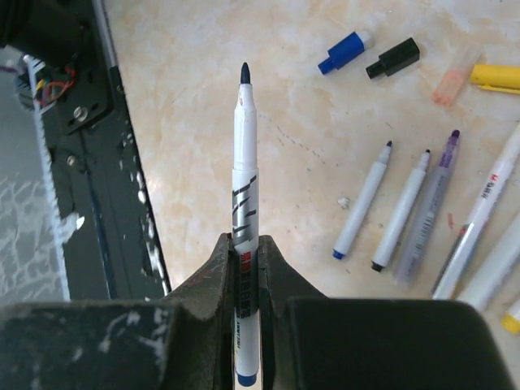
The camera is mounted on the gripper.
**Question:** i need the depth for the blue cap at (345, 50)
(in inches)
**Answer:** 8.8 inches

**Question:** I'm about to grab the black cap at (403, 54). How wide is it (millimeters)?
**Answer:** 14 millimeters

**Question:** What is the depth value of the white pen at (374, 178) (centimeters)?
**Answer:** 21.4 centimeters

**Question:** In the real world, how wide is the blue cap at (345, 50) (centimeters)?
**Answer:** 1.4 centimeters

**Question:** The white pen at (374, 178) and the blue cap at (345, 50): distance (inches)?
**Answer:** 3.7 inches

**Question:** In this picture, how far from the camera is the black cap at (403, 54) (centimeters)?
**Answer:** 20.9 centimeters

